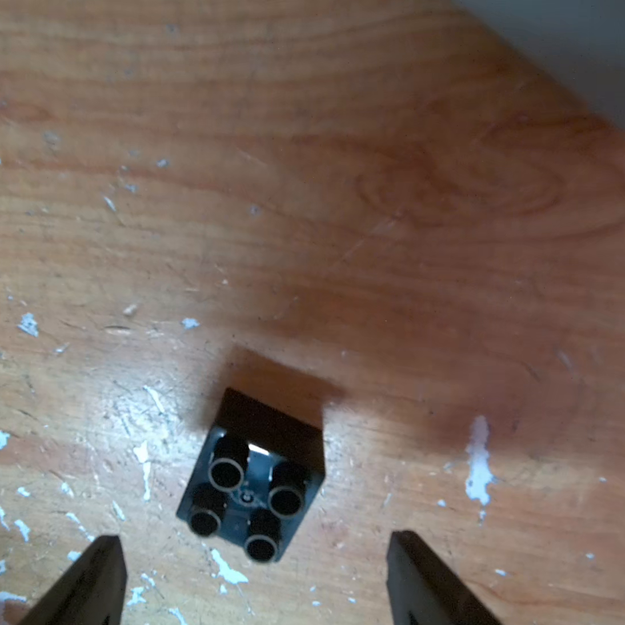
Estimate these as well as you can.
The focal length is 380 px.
* **the loose black brick located at <252, 491> height off gripper centerline, wrist view:** up 0.7 cm
* **forward reach from the fingertips to the loose black brick located at <252, 491>:** 1.1 cm
